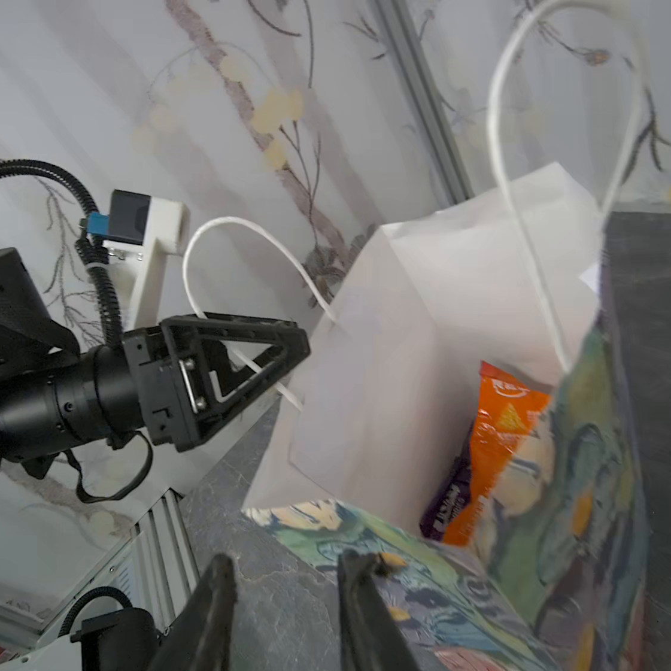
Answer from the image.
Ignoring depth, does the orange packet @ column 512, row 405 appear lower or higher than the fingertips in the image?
higher
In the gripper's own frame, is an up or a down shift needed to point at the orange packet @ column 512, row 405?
down
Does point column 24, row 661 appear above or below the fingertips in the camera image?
below
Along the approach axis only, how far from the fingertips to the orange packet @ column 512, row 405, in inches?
7
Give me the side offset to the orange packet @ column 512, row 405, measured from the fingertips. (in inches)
right by 7
